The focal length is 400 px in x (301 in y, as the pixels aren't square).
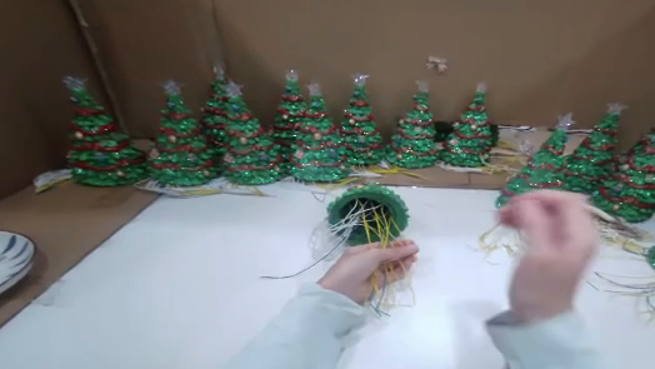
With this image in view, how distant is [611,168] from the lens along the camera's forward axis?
59.1 centimetres

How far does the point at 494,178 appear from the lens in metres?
0.677

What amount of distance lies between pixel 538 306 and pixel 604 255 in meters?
0.333

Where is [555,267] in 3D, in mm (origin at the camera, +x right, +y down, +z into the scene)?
(130, 62, 200)

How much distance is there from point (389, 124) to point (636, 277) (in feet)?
1.754

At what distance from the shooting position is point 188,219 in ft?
1.952

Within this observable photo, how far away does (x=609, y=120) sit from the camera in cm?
56.6

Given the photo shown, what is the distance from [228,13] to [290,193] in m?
0.384

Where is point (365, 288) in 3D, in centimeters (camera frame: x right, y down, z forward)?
(3.7, 13.9, 38.8)

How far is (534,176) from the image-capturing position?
525mm

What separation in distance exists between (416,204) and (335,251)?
199 mm

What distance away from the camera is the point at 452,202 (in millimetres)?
608

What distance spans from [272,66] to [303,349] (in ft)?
2.032

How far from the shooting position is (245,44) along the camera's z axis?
2.415 ft

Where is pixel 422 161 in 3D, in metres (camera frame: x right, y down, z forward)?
(0.177, -0.058, 0.725)

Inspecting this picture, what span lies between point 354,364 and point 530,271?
21.3 cm

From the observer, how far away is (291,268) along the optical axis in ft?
1.559

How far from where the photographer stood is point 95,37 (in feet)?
2.550
